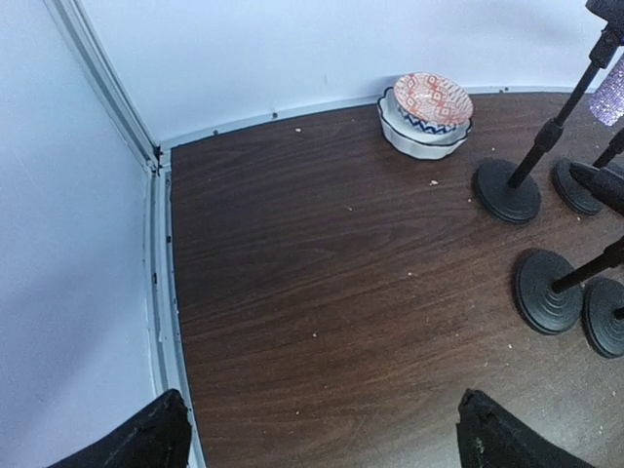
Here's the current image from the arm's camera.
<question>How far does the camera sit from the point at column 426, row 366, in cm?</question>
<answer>The camera is 32.7 cm from the point at column 426, row 366.</answer>
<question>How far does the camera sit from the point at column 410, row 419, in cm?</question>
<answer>The camera is 30.2 cm from the point at column 410, row 419.</answer>
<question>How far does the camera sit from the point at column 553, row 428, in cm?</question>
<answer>The camera is 28.1 cm from the point at column 553, row 428.</answer>
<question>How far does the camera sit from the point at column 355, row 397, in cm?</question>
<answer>The camera is 31.5 cm from the point at column 355, row 397.</answer>
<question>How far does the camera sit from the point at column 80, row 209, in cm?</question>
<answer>The camera is 29.1 cm from the point at column 80, row 209.</answer>
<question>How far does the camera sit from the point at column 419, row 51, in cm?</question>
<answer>The camera is 46.2 cm from the point at column 419, row 51.</answer>
